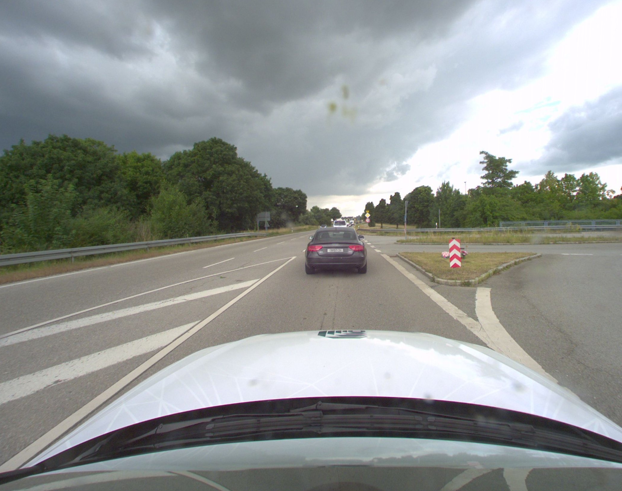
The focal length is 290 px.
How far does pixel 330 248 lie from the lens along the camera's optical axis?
312 inches

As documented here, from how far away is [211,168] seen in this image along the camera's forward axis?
112 ft

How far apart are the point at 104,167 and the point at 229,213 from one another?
11882 millimetres

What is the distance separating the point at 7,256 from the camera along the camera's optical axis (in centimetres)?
1106

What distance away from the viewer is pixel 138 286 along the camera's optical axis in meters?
7.77

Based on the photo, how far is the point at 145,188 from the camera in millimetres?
36512

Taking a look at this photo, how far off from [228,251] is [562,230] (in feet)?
99.4

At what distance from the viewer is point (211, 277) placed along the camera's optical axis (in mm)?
8746

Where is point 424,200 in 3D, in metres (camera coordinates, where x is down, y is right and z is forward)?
(-8.91, 23.17, 56.41)

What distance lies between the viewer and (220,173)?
33.2 meters

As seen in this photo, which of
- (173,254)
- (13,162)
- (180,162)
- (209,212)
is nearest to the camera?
(173,254)

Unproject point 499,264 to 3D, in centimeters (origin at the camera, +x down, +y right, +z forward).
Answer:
(60, 591, 865)

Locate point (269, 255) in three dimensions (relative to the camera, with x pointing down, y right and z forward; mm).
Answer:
(442, -1954, 14684)

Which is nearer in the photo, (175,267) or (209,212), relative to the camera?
(175,267)

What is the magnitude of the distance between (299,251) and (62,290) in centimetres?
1004

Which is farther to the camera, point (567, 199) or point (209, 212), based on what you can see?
point (567, 199)

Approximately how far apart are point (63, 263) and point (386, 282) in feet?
37.7

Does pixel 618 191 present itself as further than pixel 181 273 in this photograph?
Yes

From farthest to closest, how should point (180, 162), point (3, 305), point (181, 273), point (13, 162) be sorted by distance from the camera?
point (180, 162) → point (13, 162) → point (181, 273) → point (3, 305)

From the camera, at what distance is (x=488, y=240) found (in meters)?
18.6

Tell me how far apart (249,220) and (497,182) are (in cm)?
3360

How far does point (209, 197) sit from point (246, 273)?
82.0 feet

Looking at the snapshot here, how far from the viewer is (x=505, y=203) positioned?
3041 cm
